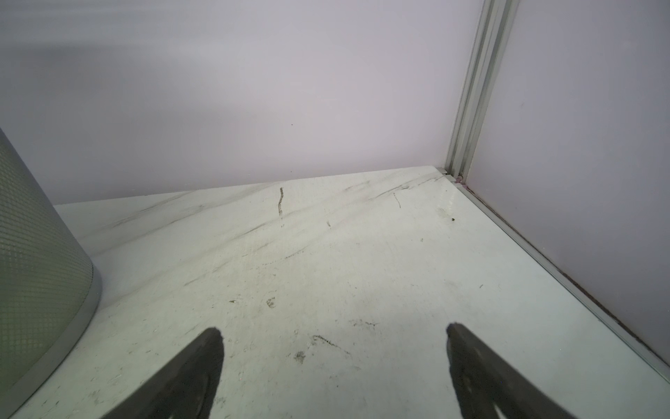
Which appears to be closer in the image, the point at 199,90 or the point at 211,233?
the point at 211,233

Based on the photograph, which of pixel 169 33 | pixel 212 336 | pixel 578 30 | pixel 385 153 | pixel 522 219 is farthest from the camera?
pixel 385 153

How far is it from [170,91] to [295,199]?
22.7cm

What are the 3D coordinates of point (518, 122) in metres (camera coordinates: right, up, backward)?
(0.266, 0.106, -0.333)

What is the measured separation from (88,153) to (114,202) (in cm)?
7.6

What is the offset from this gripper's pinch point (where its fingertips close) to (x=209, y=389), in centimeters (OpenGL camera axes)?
(-4.4, -1.4, 0.8)

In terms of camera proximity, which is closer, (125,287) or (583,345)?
(583,345)

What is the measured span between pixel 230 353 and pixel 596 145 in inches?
15.97

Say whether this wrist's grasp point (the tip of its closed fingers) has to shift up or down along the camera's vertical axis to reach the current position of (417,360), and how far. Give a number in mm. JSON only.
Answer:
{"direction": "down", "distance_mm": 63}

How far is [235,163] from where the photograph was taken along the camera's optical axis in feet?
1.311

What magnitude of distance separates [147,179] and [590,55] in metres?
0.605

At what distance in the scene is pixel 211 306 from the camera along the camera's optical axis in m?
0.221

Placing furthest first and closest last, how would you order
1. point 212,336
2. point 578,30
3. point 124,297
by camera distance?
point 578,30 > point 124,297 > point 212,336

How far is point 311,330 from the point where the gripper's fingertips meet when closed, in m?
0.120

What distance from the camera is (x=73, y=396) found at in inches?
6.64

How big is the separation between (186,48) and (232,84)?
0.066m

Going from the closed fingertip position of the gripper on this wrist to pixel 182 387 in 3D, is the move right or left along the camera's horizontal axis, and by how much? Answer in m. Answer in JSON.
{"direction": "left", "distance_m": 0.044}

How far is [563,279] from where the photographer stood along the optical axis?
0.251 meters

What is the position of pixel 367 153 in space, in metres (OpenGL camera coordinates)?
(0.066, 0.083, -0.428)

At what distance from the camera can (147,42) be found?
303 millimetres

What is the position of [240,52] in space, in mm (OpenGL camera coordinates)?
(-125, 193, -323)

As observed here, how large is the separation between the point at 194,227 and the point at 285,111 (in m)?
0.207

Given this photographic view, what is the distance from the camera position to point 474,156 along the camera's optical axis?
42.7cm

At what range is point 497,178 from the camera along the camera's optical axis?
1.253ft

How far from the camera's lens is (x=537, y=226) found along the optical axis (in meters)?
0.323

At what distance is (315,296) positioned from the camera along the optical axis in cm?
22.7

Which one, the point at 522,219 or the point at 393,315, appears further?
the point at 522,219
